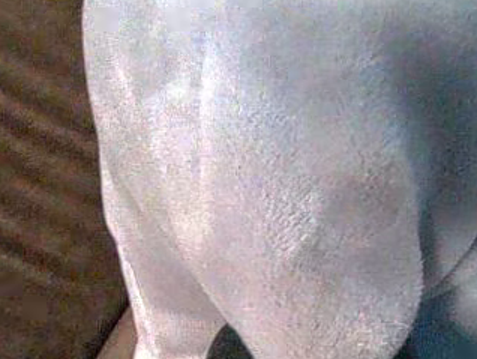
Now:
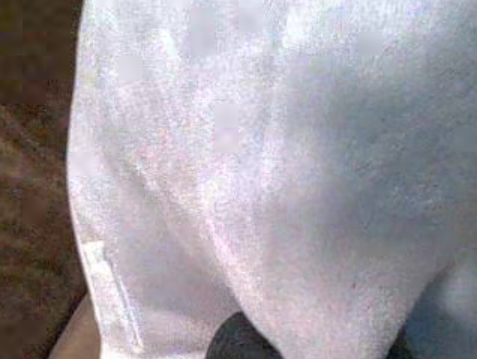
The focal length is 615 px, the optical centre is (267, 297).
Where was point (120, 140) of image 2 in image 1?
moved
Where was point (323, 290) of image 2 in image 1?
moved
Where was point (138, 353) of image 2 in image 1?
moved
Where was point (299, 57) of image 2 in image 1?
moved
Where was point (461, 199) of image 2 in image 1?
moved
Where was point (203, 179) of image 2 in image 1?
moved
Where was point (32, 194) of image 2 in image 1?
hidden
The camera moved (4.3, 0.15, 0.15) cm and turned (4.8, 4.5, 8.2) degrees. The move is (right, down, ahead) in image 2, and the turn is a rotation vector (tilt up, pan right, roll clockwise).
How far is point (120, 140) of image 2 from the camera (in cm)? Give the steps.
Match in image 1: it moved, so can't triangulate
Depth: about 9.5 cm
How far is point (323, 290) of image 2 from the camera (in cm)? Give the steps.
Match in image 1: it moved, so can't triangulate
Depth: about 6.7 cm
